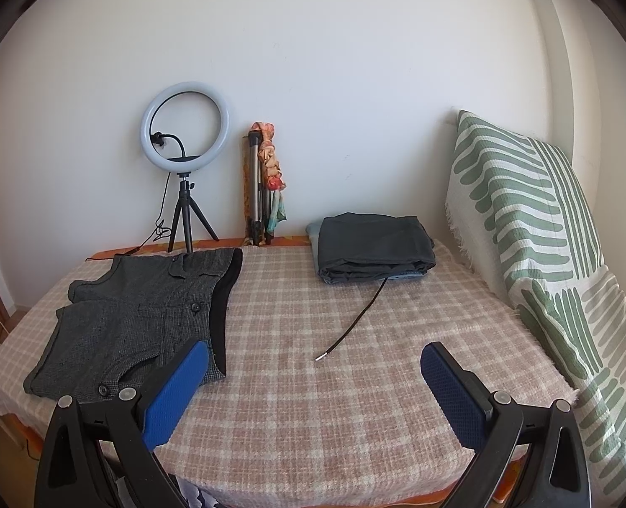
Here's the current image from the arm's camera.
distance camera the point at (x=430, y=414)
The point at (x=430, y=414) sits about 23.5 centimetres away.

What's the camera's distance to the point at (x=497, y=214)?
48.6 centimetres from the camera.

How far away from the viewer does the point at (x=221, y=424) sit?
22.8 centimetres, roughly.

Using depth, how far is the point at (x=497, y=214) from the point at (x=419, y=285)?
That's roughly 26.8 centimetres.

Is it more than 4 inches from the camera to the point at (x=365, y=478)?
yes

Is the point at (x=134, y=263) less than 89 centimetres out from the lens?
yes

